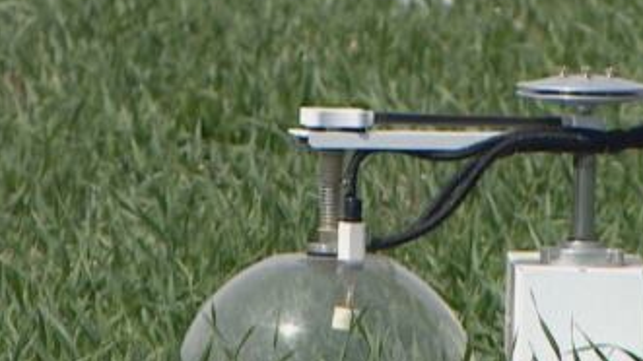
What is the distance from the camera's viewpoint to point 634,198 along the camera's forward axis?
9933mm

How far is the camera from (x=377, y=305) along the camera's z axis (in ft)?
21.9

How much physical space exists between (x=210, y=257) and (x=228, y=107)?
2903 mm

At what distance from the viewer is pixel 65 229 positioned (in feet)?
30.5

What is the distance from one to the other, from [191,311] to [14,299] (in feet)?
0.97

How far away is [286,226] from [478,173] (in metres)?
2.63

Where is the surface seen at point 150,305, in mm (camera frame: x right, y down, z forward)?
(-281, 206, 8050)

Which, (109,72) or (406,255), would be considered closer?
(406,255)

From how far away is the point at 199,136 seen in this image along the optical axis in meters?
11.0

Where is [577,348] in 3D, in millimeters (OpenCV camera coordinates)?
(340, 222, 6481)

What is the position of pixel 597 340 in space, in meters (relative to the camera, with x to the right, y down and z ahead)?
(0.37, 0.21, 6.56)

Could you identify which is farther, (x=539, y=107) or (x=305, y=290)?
(x=539, y=107)

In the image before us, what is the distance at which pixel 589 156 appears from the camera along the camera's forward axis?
660 centimetres

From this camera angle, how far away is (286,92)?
1200 cm

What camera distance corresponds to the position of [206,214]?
9.44m

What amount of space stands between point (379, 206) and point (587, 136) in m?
3.28

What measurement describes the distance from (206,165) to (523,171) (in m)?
0.74

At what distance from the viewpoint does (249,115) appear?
11.7 metres

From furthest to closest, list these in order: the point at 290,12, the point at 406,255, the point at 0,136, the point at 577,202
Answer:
the point at 290,12
the point at 0,136
the point at 406,255
the point at 577,202

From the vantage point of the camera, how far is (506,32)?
1345 centimetres

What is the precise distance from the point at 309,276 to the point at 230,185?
340 cm

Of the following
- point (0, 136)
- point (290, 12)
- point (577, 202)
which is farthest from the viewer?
point (290, 12)
